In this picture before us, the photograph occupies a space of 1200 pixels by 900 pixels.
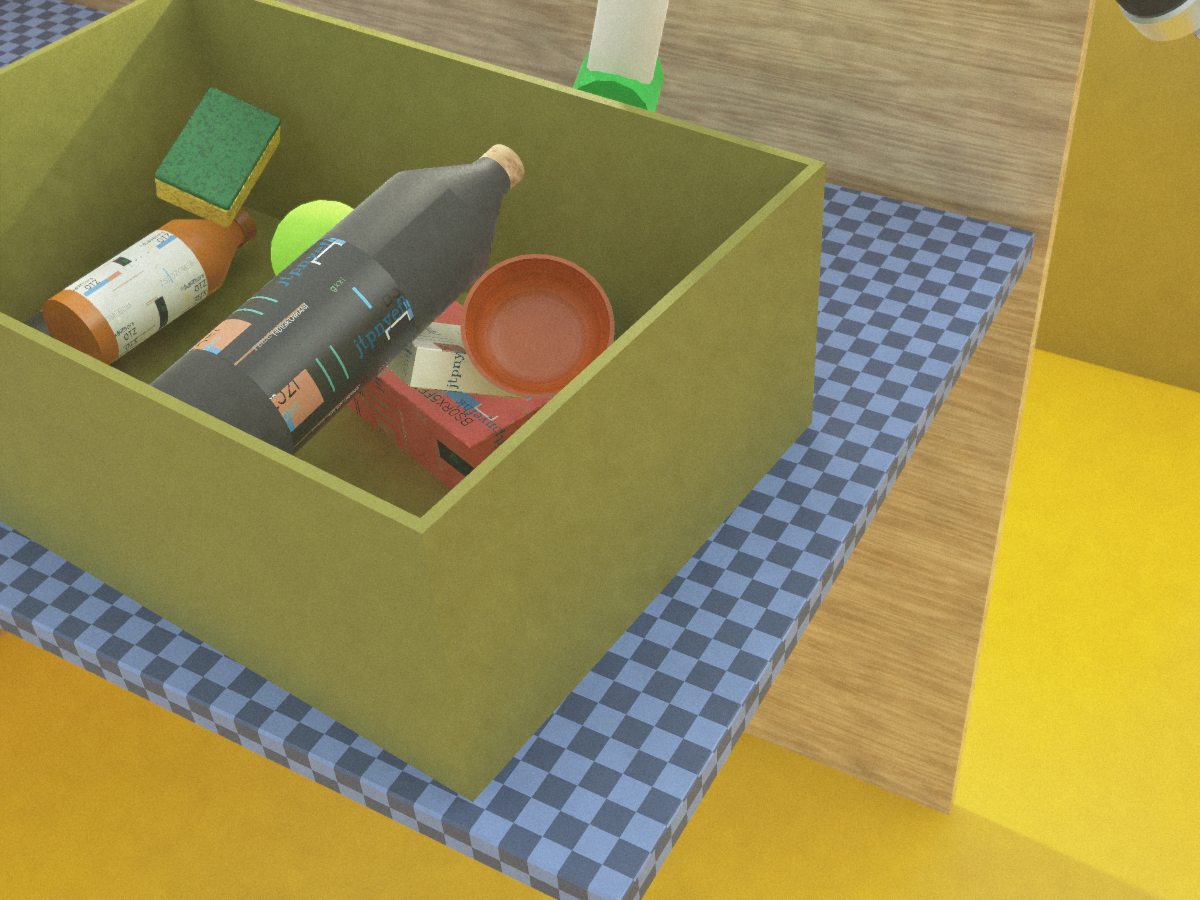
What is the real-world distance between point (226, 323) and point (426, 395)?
0.190m

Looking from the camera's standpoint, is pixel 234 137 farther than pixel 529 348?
Yes

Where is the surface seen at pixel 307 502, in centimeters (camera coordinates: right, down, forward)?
(-15.2, 2.7, 76.6)

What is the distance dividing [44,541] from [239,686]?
0.207 metres

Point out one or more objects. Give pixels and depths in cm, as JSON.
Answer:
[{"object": "sponge", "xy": [218, 157], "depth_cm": 116.9}]

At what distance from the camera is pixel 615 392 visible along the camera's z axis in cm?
82.5

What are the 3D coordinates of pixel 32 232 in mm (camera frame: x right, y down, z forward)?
(-454, -174, 1183)

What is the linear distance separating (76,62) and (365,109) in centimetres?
22.7

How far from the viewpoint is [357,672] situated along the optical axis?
2.790 ft

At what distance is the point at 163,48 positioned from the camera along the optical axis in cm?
122.5

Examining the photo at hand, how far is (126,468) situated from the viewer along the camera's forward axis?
877 mm

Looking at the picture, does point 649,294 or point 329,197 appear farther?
point 329,197

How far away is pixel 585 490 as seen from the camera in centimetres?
83.7

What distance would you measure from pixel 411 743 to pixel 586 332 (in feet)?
0.957

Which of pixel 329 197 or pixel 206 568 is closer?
pixel 206 568

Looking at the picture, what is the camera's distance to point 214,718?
36.62 inches

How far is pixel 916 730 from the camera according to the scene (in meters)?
1.771

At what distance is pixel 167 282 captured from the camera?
1.128 metres
